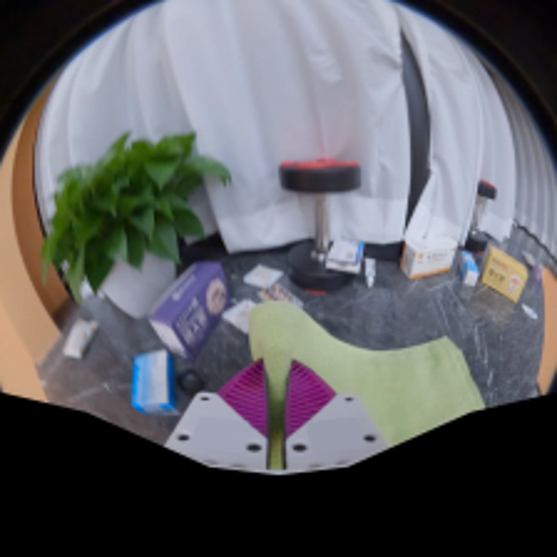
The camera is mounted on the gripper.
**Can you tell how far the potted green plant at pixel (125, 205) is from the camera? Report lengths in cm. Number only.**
24.2

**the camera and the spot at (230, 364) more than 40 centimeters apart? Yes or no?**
No.

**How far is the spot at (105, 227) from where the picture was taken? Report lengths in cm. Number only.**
27.1

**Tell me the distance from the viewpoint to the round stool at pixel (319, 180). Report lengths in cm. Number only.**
33.4

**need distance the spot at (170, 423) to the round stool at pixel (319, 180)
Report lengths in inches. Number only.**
18.1

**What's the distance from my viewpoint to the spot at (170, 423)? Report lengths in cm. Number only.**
24.3

